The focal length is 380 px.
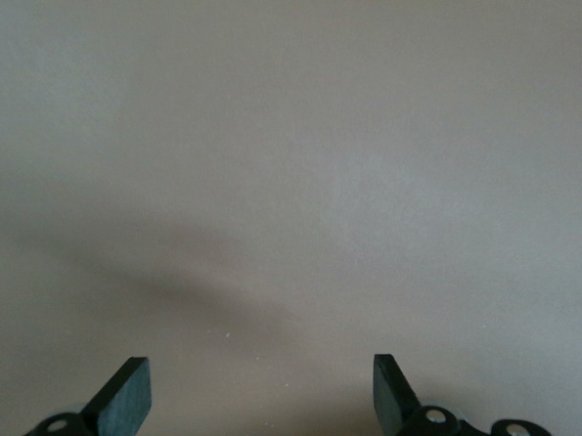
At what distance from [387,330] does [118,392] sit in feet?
0.774

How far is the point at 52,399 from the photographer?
0.282 metres

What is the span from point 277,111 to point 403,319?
0.196 metres

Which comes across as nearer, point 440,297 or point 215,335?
point 215,335

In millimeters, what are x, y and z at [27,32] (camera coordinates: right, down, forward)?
(-187, -132, 267)

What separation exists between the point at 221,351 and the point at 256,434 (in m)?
0.076

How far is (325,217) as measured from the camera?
300 mm

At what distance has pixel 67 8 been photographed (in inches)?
10.59

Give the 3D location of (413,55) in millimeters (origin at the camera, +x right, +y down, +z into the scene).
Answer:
(97, -130, 302)

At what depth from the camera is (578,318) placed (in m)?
0.331

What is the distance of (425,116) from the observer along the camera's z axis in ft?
1.003

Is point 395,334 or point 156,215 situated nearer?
point 156,215

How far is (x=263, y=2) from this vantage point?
11.24 inches

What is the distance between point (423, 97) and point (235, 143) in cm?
15.4

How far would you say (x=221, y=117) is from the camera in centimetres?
28.6

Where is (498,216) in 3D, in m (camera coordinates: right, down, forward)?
(0.174, -0.001, 0.318)

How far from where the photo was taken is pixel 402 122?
303mm

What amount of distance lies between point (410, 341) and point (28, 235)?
308 mm

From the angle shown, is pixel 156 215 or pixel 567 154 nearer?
pixel 156 215

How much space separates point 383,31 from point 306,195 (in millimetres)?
142

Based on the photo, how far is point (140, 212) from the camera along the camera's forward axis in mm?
283
